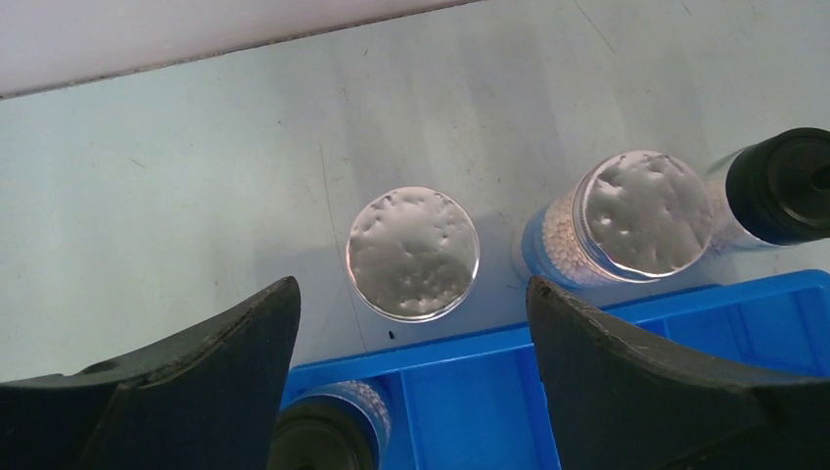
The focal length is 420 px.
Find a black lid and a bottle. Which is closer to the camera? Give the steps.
Black lid: at (779, 170), depth ≈ 22.2 cm
Bottle: at (623, 230), depth ≈ 17.7 cm
Depths: 17.7 < 22.2
Closer to the camera: bottle
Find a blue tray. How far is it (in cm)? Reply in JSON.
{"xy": [462, 384], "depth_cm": 30.6}
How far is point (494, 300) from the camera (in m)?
0.320
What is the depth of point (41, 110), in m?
0.345
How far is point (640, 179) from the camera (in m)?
0.181
